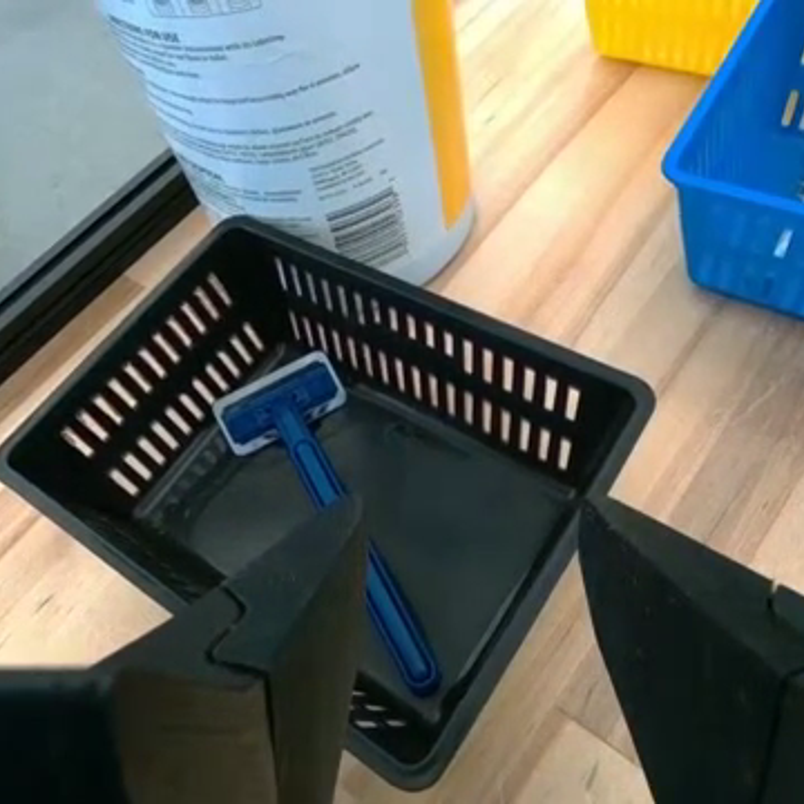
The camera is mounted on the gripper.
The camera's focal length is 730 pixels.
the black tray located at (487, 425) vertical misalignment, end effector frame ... 2.9 cm down
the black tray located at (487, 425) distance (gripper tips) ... 12.5 cm
